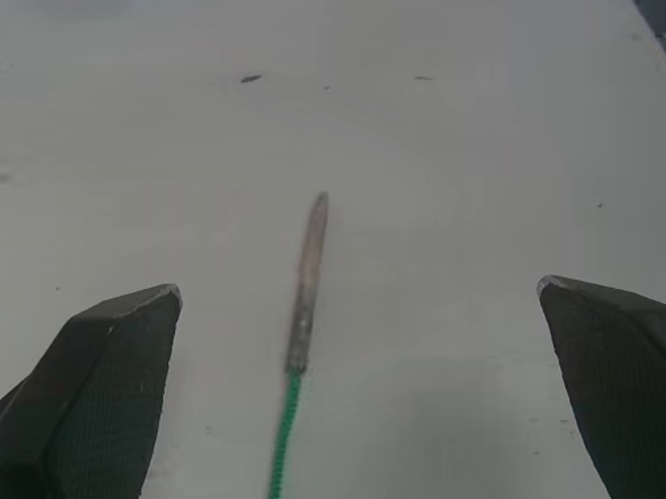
Q: Tell me the distance from the camera to the spot at pixel <607, 414>.
A: 8.1 cm
Q: Which one is closer up, the spot at pixel <383, 412> or the spot at pixel <309, 234>?
A: the spot at pixel <383, 412>
Q: Order the spot at pixel <87, 340> and the spot at pixel <3, 198> by distance to the camera: which is closest?
A: the spot at pixel <87, 340>
Q: The spot at pixel <225, 488> nearer to the lens than the spot at pixel <355, 316>? True or false?
A: true
Q: Can you measure the spot at pixel <225, 488> to the spot at pixel <607, 414>?
A: 7.3 cm
